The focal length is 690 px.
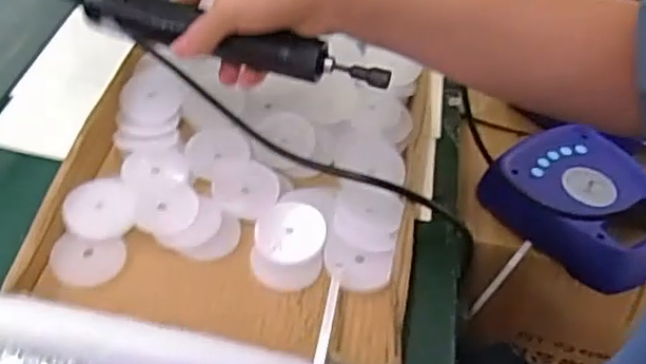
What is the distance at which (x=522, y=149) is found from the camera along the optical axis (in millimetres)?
717

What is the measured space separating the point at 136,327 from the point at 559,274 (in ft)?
1.455

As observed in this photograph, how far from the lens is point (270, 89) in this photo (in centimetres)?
58.0

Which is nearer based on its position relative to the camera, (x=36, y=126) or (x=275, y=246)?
(x=275, y=246)

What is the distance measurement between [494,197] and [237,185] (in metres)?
0.284

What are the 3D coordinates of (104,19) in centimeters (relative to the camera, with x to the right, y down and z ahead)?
(-17.4, -13.0, 54.0)

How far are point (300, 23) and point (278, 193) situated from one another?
5.09 inches

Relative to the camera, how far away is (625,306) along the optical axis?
669 millimetres

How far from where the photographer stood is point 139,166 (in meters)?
0.526

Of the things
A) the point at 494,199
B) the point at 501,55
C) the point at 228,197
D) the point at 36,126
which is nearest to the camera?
the point at 501,55

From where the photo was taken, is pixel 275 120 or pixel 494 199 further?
pixel 494 199

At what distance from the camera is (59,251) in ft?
1.566

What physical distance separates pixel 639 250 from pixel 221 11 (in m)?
0.437

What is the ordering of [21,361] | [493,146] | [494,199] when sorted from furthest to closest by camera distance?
1. [493,146]
2. [494,199]
3. [21,361]

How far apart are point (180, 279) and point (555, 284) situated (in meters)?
0.398

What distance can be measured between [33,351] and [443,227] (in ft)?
0.986

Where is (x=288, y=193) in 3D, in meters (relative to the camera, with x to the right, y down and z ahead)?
(-0.027, 0.009, 0.528)

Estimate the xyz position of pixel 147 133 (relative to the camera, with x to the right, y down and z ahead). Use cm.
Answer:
(-14.4, -4.0, 55.7)

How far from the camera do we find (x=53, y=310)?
40.6cm

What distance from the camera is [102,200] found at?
1.640ft

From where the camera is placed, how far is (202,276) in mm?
485

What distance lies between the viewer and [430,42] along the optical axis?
1.593 ft

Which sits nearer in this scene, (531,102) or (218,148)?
(531,102)
